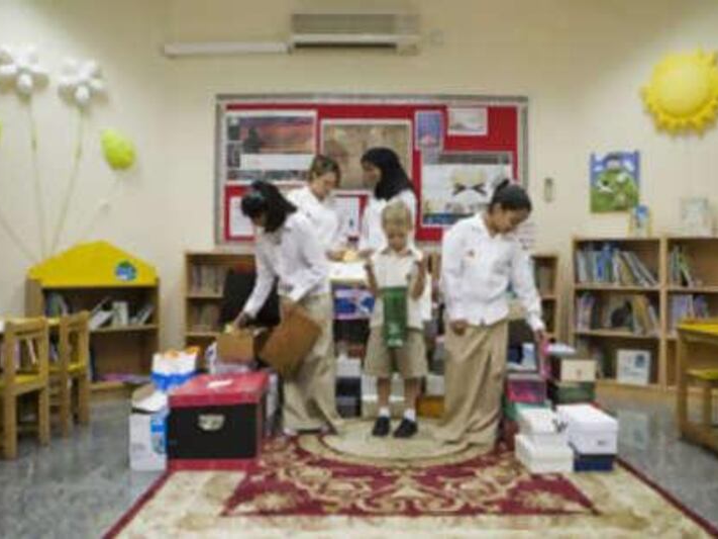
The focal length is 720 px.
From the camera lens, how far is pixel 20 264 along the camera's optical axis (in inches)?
208

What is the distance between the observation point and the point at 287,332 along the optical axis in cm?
385

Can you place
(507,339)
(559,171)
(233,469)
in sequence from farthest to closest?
(559,171) → (507,339) → (233,469)

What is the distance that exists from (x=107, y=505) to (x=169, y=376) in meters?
1.19

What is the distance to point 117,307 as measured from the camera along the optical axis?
550cm

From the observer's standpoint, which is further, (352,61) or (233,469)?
(352,61)

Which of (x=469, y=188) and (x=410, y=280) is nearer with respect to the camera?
(x=410, y=280)

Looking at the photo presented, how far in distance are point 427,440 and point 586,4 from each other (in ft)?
13.3

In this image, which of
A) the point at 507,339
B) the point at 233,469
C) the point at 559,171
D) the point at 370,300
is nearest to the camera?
the point at 233,469

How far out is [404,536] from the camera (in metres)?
2.53

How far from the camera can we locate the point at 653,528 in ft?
8.67

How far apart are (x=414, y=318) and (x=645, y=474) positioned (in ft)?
4.56

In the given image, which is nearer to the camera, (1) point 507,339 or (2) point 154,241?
(1) point 507,339

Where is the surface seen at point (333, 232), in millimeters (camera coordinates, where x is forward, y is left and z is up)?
(4773, 168, 248)

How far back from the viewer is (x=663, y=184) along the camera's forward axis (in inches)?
224

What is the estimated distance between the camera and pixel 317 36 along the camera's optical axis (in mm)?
5914

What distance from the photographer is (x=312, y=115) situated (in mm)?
6027

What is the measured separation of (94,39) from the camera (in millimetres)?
5659

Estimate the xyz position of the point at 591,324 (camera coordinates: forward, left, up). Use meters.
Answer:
(5.69, -1.84, -0.43)

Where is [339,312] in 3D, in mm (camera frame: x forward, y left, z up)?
(5199, 139, -314)

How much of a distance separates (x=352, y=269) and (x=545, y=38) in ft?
9.58

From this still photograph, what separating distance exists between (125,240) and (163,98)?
1240 mm

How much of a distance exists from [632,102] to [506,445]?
332cm
